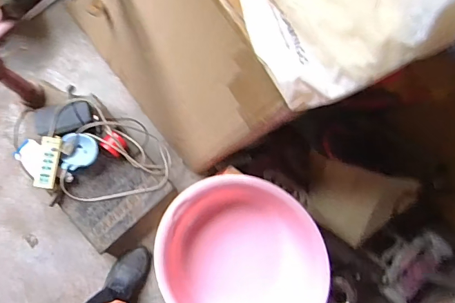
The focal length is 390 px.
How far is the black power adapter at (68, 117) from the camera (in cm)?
116.7
